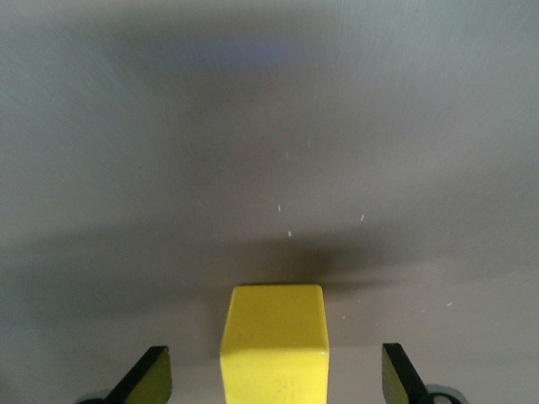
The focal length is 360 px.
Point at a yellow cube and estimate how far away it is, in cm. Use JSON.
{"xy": [274, 356], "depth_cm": 17.0}
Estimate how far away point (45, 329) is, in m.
0.222
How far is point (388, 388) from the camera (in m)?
0.139
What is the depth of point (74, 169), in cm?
17.8
